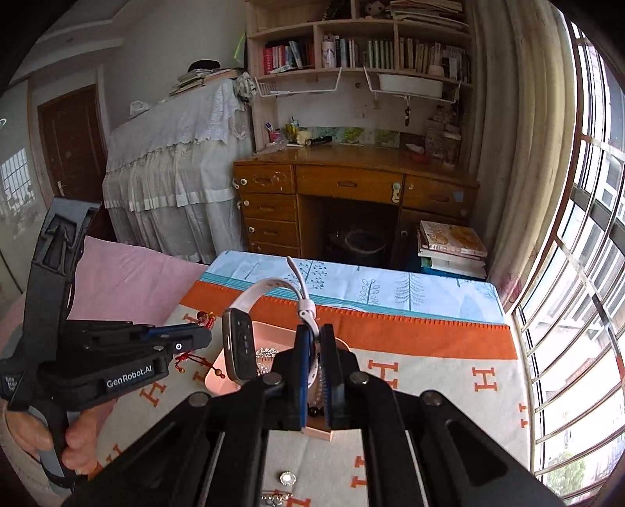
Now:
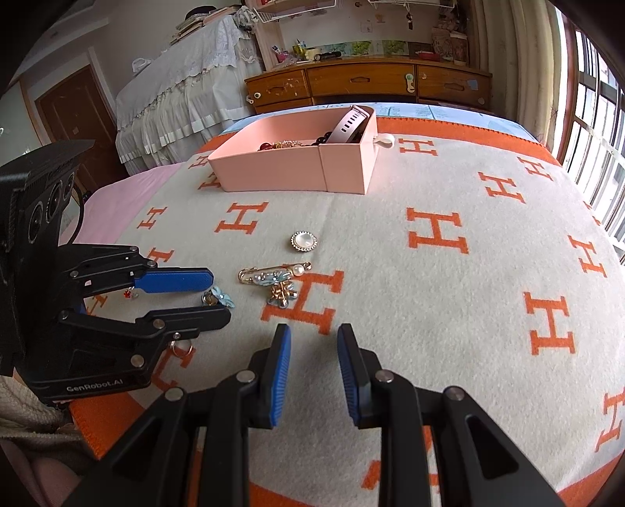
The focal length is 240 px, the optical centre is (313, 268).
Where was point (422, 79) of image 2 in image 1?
[409, 190]
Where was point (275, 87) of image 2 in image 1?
[262, 177]
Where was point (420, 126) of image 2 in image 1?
[393, 330]
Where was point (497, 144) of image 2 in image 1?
[459, 350]
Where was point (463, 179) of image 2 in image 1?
hidden
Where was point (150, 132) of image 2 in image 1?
[136, 189]
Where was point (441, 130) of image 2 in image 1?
[411, 335]
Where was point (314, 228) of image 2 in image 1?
[293, 469]
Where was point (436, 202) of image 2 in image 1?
hidden
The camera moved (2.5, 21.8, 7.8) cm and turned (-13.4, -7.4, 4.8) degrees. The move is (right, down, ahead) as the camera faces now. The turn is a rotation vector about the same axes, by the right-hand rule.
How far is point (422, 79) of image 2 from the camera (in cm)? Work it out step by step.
In image 1: (409, 190)
Lens distortion: too large to triangulate
Depth by eye ≈ 68.6 cm
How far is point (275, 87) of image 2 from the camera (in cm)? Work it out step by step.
In image 1: (262, 177)
Lens distortion: too large to triangulate
Depth by eye ≈ 92.6 cm
